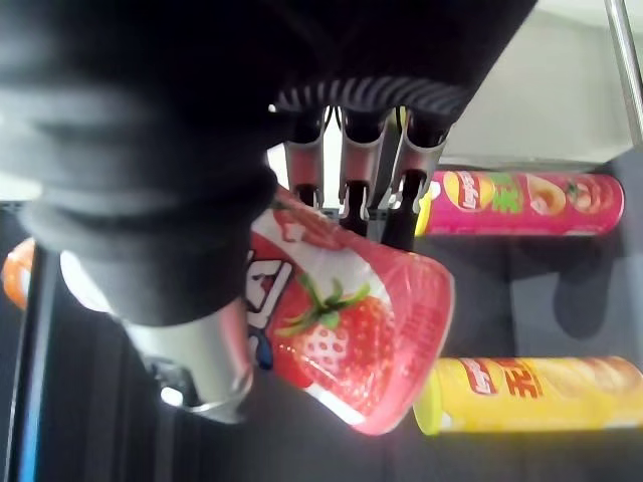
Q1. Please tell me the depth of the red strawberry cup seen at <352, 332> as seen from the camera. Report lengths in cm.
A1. 8.9 centimeters

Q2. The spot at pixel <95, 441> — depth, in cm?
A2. 21.7 centimeters

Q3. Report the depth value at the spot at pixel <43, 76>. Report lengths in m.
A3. 0.036 meters

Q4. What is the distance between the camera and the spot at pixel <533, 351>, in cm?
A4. 40.1 centimeters

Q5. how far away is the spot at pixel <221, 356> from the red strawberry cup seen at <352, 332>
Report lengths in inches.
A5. 1.5 inches

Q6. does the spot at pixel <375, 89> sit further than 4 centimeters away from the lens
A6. yes

